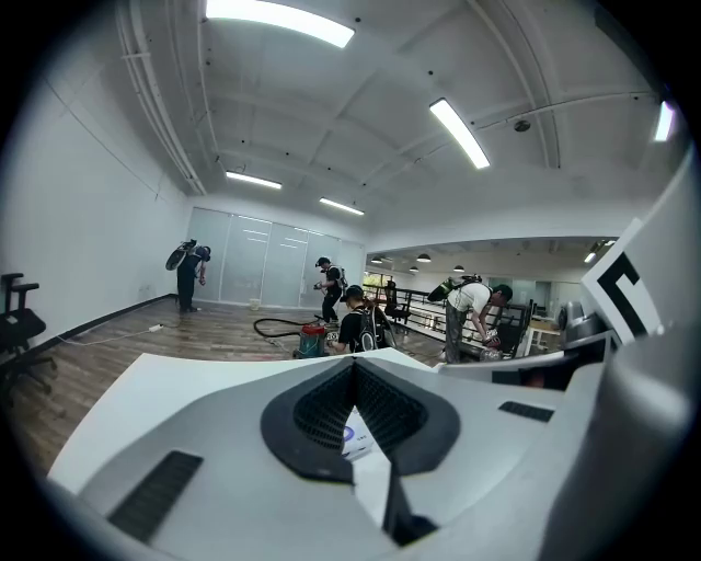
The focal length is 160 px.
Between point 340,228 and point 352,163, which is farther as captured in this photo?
point 340,228

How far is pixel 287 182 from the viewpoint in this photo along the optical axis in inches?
161.04

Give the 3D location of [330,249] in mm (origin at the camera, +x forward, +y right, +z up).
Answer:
(5015, -642, 906)

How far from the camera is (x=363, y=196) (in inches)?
179.10

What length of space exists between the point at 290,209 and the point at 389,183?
2.792 m

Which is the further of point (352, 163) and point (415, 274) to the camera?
point (415, 274)

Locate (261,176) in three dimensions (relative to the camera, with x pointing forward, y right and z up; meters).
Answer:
(3.760, -2.442, 2.770)

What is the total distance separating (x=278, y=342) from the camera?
7.150 feet

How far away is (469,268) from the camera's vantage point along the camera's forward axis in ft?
15.548

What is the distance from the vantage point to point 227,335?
6.493 ft

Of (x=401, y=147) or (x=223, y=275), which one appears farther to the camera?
(x=223, y=275)

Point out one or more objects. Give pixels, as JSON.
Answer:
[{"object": "ceiling", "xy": [362, 100]}]

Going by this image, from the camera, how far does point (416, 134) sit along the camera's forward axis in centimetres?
222.2

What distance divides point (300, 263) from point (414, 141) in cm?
396.8

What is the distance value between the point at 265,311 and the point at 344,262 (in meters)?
2.771

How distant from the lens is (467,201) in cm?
274.4

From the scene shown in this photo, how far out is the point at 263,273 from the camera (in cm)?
410.8

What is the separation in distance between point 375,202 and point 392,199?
54.8cm
